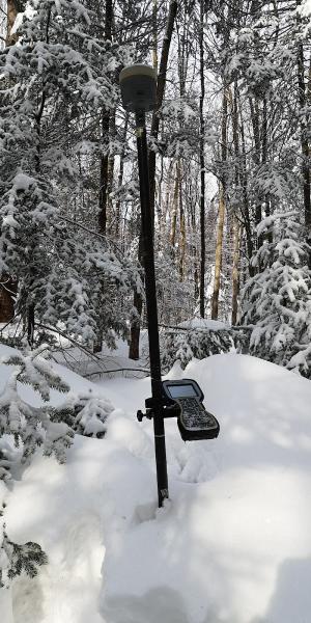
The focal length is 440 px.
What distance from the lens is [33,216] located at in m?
6.31

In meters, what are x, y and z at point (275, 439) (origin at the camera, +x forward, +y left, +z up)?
(3.18, -0.86, -0.92)

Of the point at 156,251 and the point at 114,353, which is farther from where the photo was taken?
the point at 156,251

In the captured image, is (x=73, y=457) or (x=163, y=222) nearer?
(x=73, y=457)

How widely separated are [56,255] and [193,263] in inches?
908

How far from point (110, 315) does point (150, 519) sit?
612cm

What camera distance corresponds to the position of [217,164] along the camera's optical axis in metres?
15.1

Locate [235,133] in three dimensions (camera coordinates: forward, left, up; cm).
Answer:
(1805, -326, 722)

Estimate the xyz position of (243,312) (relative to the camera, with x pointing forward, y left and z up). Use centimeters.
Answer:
(795, -157, -1)

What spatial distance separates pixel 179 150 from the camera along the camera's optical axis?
1102cm

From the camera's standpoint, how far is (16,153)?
7.11 meters

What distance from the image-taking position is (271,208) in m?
13.5

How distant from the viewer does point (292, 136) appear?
11.4 m

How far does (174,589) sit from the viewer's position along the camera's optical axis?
205cm

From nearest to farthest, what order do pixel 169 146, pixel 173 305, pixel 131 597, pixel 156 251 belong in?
pixel 131 597
pixel 169 146
pixel 173 305
pixel 156 251

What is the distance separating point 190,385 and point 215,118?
41.5 ft

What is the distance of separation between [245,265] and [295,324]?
1744 cm

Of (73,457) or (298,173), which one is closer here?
(73,457)

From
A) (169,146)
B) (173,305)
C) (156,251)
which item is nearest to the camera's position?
(169,146)

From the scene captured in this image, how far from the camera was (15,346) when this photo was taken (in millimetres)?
6461

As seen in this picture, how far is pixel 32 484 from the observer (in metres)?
2.64

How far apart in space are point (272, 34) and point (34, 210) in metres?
7.02

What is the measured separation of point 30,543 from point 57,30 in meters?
7.34
